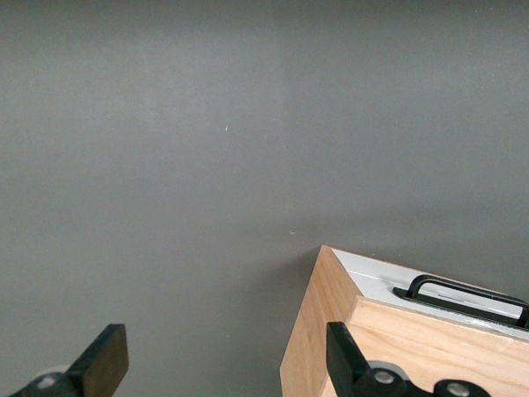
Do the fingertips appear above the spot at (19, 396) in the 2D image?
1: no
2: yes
2

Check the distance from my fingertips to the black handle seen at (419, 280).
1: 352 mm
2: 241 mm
1

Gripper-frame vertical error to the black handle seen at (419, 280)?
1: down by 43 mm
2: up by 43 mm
1

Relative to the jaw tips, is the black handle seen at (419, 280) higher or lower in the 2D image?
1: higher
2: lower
1

